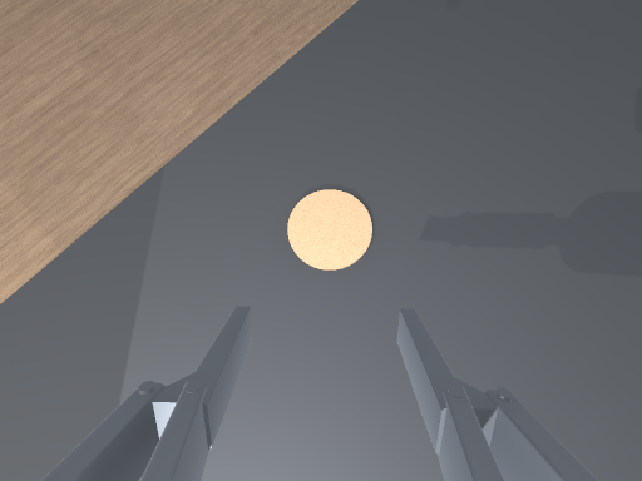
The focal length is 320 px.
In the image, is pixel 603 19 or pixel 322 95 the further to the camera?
pixel 603 19

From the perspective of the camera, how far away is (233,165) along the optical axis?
36.2cm

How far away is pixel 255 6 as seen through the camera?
5.216ft

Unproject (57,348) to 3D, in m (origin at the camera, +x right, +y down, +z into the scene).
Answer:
(-0.252, 0.103, 0.308)

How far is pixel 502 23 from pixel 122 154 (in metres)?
1.425

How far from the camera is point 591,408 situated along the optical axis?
0.282 meters

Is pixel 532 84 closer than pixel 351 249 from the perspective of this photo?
No

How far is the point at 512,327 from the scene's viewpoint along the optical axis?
304mm

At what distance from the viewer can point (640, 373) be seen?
0.289m

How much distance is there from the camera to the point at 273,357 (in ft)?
0.986

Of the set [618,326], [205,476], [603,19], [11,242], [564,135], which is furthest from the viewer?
[11,242]

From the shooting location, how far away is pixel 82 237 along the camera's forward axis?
34.1cm

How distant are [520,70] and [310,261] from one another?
34.8 cm

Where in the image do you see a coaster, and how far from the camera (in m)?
(330,229), 0.333 m

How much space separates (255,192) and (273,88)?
0.460ft

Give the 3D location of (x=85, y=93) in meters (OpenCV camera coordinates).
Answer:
(-1.061, -0.665, 1.456)

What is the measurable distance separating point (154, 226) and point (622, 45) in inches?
23.56

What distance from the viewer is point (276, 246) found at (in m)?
0.333
